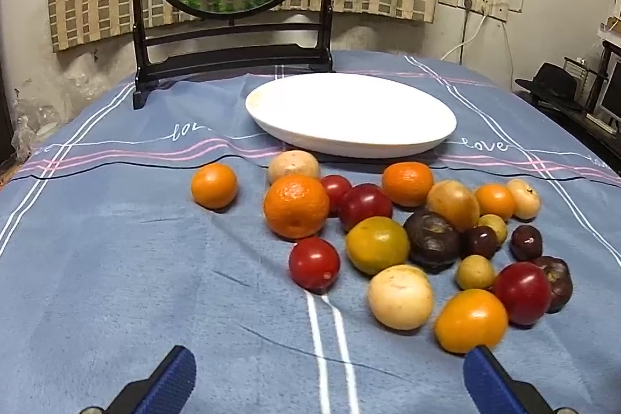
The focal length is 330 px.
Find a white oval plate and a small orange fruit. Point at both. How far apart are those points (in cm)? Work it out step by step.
White oval plate: at (360, 116), depth ≈ 40.3 cm
Small orange fruit: at (297, 201), depth ≈ 21.7 cm
Difference in the image plane ≈ 15.5 cm
Depth difference = 40.3 - 21.7 = 18.6 cm
Straight-line distance = √(difference in the image plane² + depth difference²) = √(15.5² + 18.6²) = 24.2 cm
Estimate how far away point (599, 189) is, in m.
0.33
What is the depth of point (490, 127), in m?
0.43
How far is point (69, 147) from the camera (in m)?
0.32
